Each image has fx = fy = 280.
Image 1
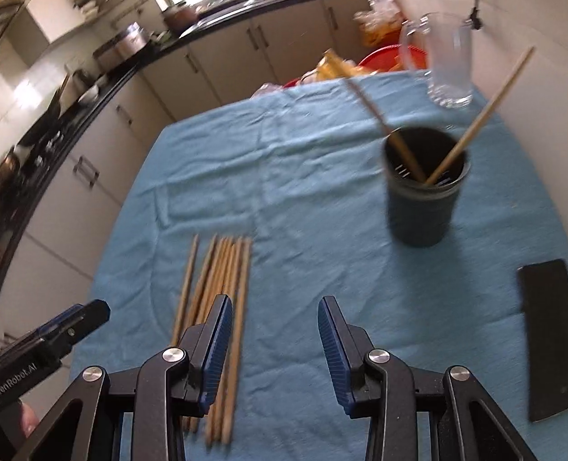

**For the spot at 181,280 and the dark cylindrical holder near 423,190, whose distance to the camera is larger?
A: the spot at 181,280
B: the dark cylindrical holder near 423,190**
A

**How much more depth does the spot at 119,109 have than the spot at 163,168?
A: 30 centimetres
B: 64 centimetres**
B

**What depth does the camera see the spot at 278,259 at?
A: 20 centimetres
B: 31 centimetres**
B

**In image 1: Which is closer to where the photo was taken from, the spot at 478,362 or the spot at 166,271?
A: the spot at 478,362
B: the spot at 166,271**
A

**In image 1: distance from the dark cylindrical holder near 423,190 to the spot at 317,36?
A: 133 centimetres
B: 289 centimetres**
A

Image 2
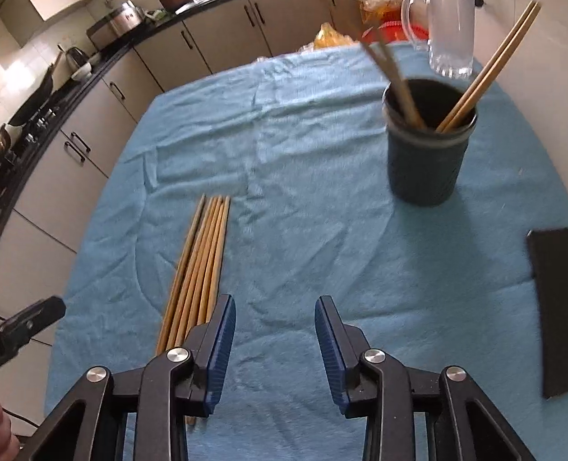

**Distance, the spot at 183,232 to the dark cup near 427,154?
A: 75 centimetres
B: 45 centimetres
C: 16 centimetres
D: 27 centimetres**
D

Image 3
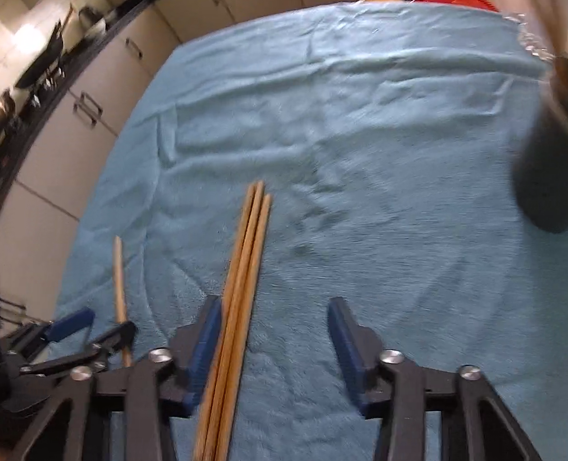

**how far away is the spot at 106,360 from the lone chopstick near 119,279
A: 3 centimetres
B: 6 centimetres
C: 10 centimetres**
C

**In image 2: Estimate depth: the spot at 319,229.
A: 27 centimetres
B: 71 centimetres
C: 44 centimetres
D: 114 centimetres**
A

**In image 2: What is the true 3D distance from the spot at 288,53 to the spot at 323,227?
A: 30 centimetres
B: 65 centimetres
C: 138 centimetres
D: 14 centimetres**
C

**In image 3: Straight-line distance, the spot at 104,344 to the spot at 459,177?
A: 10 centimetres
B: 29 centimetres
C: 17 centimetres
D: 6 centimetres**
B

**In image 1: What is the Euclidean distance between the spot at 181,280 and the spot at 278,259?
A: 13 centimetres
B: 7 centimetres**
A

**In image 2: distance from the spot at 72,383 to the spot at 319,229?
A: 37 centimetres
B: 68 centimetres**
A

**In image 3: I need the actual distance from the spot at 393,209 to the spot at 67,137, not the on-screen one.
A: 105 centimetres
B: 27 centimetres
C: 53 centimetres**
A

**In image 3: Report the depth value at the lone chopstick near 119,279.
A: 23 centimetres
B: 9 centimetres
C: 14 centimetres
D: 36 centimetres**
A

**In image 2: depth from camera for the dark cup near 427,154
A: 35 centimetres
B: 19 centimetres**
B

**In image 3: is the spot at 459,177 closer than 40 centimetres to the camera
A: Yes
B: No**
A

